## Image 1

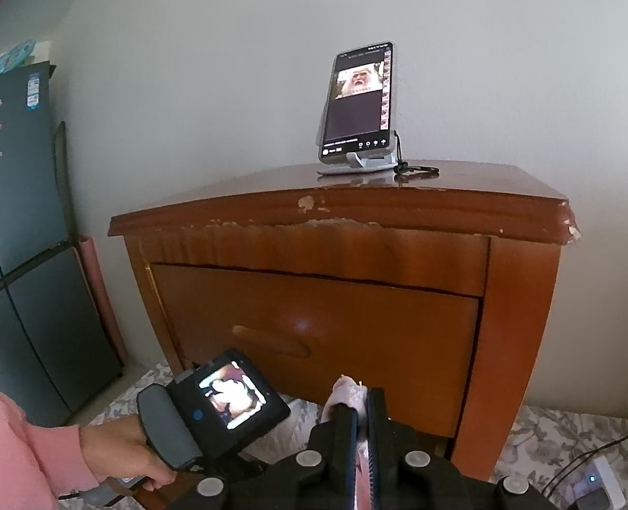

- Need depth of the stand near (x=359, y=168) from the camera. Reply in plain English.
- Somewhere near 293 mm.
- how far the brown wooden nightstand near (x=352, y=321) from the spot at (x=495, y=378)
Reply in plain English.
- Estimated: 116 mm.
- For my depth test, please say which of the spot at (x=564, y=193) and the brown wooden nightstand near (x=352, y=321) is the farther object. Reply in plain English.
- the spot at (x=564, y=193)
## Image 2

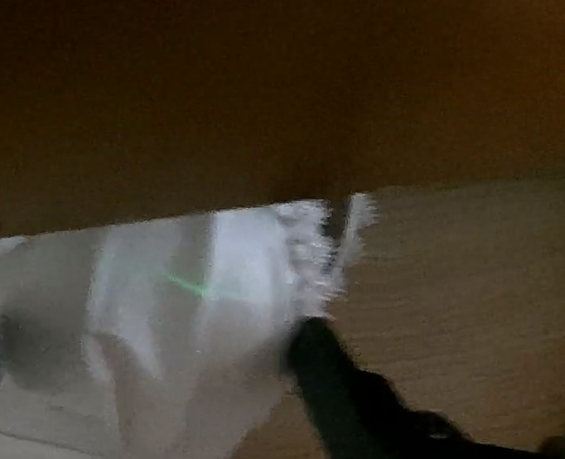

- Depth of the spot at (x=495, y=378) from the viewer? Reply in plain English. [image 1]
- Its depth is about 184 mm.
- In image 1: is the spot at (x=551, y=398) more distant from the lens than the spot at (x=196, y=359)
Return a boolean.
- true
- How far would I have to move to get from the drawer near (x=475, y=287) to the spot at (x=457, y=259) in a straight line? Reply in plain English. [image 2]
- Around 12 mm.
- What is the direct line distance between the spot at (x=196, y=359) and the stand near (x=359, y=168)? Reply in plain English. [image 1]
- Approximately 309 mm.
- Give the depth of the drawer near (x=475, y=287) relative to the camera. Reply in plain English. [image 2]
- Somewhere near 175 mm.
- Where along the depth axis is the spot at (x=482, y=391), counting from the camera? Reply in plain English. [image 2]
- Maybe 169 mm.
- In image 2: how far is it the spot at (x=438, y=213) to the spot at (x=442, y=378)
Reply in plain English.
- Approximately 58 mm.
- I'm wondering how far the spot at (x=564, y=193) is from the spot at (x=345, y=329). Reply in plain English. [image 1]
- Roughly 451 mm in a straight line.
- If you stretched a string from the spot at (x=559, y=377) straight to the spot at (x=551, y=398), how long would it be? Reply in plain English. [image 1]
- Approximately 61 mm.
